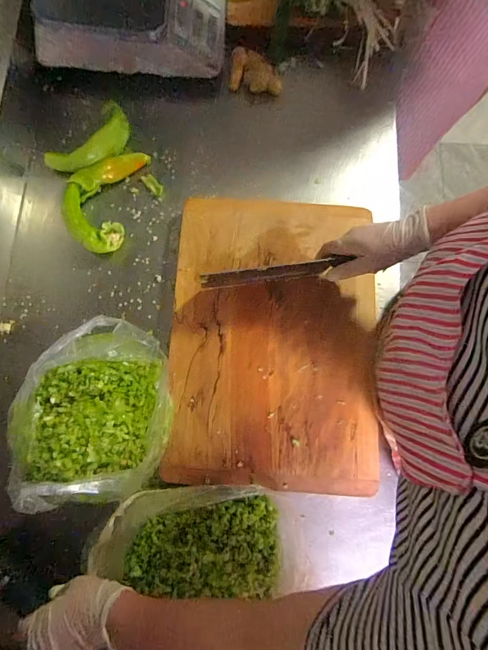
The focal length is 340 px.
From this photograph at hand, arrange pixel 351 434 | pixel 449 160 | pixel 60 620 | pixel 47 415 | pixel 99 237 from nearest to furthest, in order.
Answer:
pixel 60 620 → pixel 47 415 → pixel 351 434 → pixel 99 237 → pixel 449 160

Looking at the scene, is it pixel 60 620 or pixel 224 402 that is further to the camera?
pixel 224 402

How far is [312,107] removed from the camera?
0.83m

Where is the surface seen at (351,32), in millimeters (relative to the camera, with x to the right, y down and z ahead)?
(207, -573, 705)

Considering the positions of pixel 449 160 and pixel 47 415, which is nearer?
pixel 47 415

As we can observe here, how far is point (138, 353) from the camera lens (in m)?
0.52

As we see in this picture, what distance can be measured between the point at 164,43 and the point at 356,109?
0.47 metres

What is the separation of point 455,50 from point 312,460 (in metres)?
0.89

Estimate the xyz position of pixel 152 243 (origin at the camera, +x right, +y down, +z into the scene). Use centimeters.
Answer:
(-17.6, -15.1, 63.8)

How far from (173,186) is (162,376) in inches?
14.77

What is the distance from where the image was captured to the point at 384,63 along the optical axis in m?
0.75

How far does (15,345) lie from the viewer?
22.82 inches

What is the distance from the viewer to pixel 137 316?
1.973 feet

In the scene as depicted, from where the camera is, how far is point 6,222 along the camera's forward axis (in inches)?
25.41

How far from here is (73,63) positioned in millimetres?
661

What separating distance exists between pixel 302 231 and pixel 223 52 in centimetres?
40.8

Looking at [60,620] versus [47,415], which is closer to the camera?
[60,620]

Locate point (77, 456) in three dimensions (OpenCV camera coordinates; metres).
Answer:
(-0.228, 0.180, 0.444)

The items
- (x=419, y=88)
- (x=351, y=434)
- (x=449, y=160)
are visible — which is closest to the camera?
(x=351, y=434)

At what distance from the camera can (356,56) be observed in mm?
735

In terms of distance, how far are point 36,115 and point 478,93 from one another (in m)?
1.02

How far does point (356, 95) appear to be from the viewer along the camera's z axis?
32.64 inches

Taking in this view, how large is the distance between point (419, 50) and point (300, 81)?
24.6 cm
